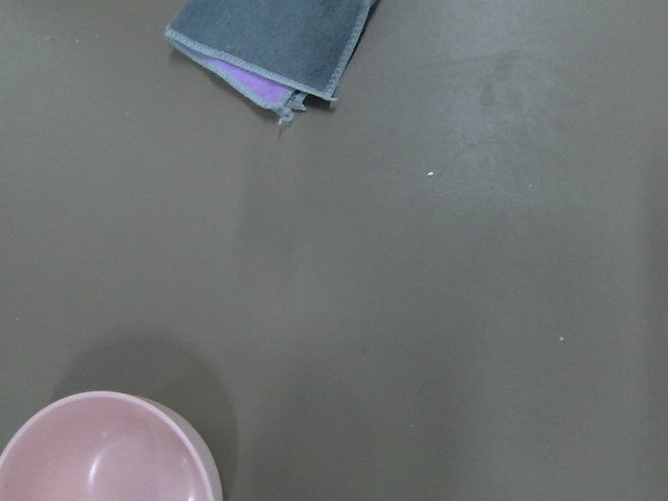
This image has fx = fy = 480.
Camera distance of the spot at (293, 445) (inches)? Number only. 12
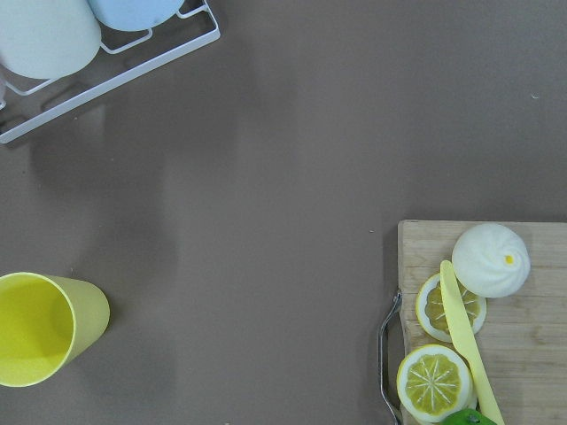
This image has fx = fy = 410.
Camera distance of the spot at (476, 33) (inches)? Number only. 15
